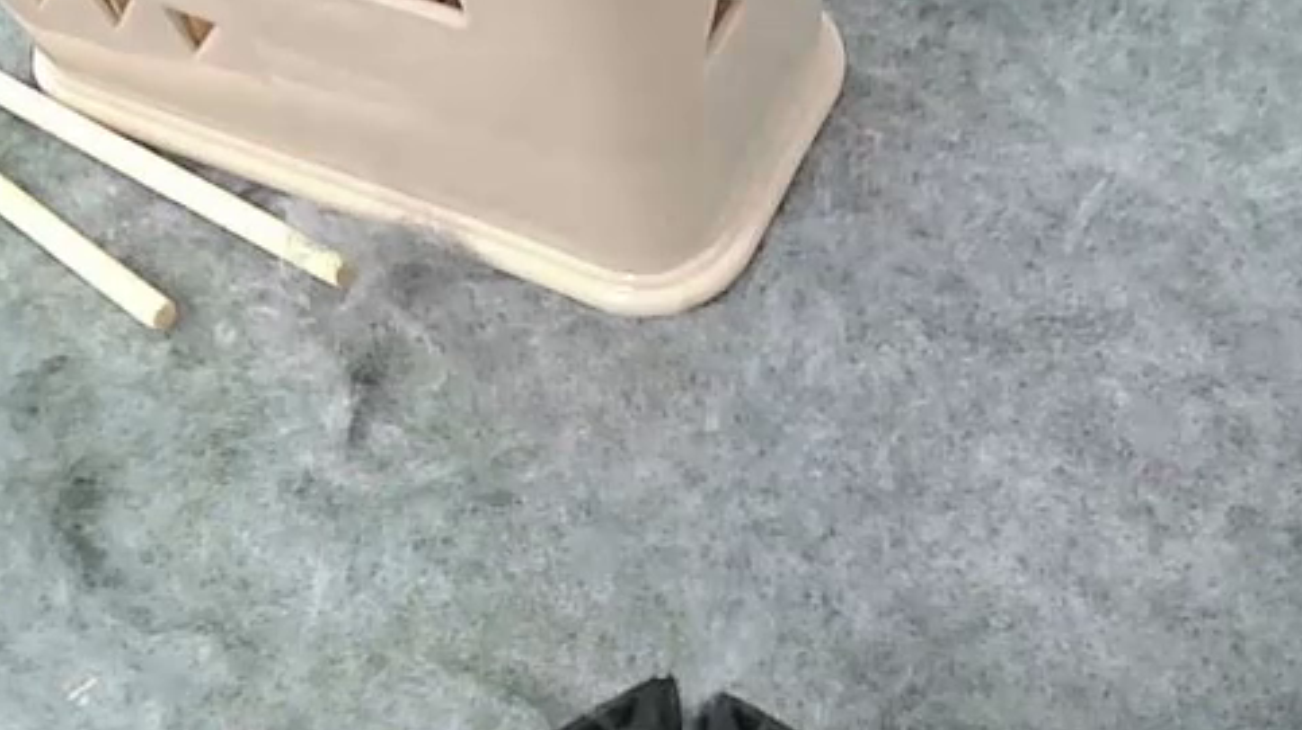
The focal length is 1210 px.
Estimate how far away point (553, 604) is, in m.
0.180
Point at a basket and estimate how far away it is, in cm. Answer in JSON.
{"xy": [556, 71], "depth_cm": 15.9}
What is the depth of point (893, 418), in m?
0.190
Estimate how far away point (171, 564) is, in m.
0.185
